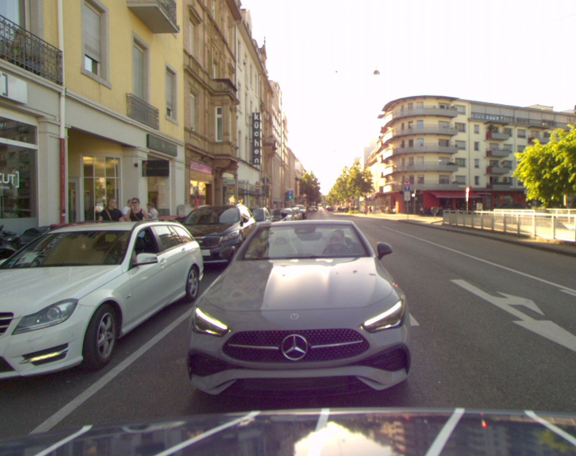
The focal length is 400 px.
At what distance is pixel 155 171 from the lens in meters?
15.2

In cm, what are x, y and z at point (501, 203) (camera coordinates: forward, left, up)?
(6385, -3641, 415)

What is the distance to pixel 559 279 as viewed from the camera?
8.35m

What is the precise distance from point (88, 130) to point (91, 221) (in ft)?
18.3

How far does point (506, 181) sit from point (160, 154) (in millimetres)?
62815

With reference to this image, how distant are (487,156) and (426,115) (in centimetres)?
1369

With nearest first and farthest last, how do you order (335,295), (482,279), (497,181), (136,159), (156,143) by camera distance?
(335,295)
(482,279)
(136,159)
(156,143)
(497,181)

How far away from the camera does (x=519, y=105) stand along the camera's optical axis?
207 feet

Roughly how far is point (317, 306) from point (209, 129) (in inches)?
862

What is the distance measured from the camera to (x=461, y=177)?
200 ft

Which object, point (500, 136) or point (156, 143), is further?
point (500, 136)

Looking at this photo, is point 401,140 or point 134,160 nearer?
point 134,160

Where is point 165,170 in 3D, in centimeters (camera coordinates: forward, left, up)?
(1514, 446, 214)

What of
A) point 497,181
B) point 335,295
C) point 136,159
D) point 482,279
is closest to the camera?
point 335,295

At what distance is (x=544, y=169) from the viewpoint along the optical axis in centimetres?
3027

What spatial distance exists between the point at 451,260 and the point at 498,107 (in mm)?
63081

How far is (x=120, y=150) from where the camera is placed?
1471 centimetres

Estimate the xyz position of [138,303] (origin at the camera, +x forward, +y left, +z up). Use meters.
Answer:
(5.03, 1.76, -0.90)

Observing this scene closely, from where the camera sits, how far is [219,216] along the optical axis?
11549mm

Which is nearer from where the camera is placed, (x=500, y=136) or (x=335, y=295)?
(x=335, y=295)

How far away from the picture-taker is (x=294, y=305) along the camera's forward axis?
10.6ft

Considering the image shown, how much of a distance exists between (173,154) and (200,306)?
1529 centimetres

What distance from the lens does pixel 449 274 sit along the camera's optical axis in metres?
9.00
